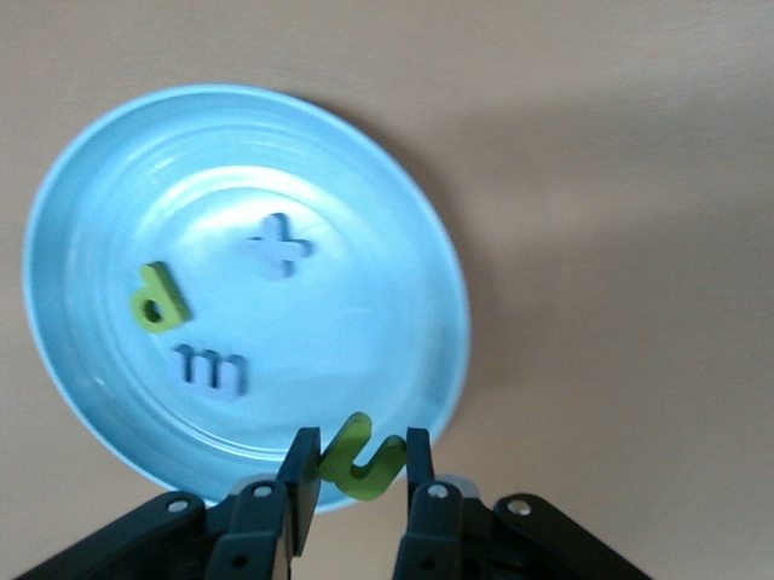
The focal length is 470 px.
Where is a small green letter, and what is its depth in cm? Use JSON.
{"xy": [160, 308], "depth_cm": 22.6}
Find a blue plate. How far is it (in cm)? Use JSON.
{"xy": [307, 259], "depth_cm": 21.4}
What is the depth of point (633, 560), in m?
0.25
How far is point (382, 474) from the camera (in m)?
0.15
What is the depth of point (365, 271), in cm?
21.2
